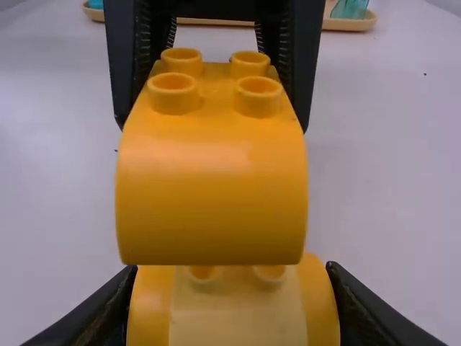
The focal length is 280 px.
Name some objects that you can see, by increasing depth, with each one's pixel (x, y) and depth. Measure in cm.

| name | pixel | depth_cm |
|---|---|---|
| wooden tray | [95, 15] | 33.1 |
| wooden tray | [368, 23] | 34.6 |

